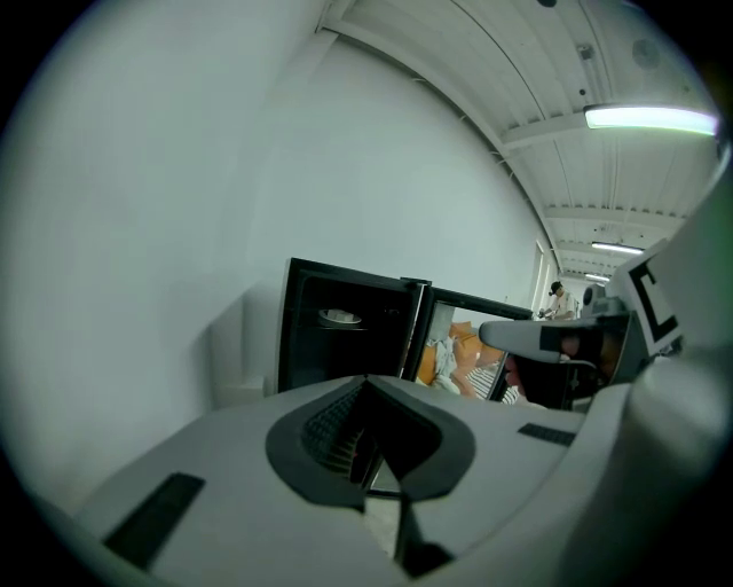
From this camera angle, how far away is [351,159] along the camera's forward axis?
31.13 inches

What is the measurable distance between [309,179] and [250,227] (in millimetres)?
357

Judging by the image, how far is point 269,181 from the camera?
0.64 metres

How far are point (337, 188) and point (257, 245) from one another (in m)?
0.48

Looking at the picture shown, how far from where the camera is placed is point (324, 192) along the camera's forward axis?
0.77m

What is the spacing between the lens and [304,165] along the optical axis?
693mm

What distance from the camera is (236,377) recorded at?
0.69 meters

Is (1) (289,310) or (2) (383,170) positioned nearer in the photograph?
(1) (289,310)

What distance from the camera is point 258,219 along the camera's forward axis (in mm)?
649

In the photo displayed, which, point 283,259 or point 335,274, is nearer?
point 335,274

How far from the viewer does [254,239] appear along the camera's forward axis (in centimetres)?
65.8

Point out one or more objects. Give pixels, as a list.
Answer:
- ceiling lamp (647, 118)

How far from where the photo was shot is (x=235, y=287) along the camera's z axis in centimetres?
64.5

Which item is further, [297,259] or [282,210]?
[282,210]

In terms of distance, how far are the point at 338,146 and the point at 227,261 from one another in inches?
31.13

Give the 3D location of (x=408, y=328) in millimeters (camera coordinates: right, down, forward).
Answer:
(130, 108, 505)

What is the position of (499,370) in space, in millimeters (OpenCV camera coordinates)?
(473, 275, 486)

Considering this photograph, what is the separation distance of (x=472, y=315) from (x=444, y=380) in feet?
2.79
